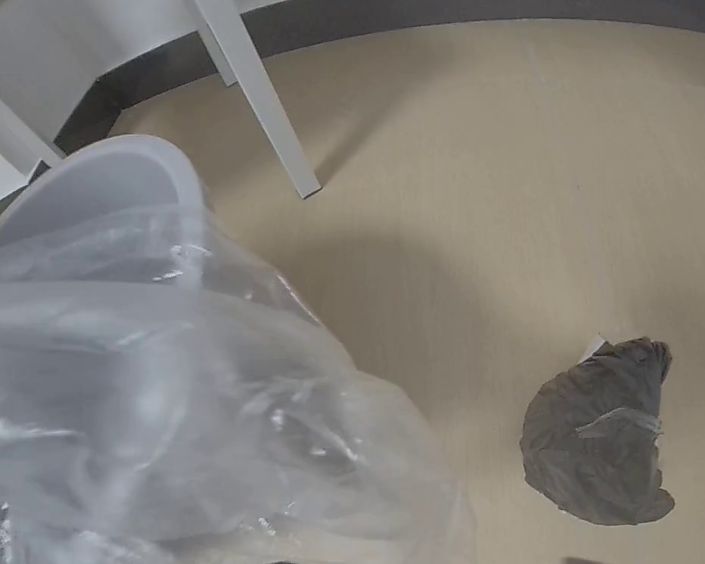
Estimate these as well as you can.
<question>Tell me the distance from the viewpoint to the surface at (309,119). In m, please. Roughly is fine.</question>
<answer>Roughly 0.57 meters.</answer>
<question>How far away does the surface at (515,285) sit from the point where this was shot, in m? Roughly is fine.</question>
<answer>Depth: 0.35 meters.</answer>
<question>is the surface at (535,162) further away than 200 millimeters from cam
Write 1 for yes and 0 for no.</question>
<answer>1</answer>
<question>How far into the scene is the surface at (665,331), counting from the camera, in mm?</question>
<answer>About 287 millimeters from the camera.</answer>
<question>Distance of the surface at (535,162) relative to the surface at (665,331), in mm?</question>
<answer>Looks like 238 millimeters.</answer>
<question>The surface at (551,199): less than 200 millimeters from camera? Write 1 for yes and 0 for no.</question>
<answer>0</answer>
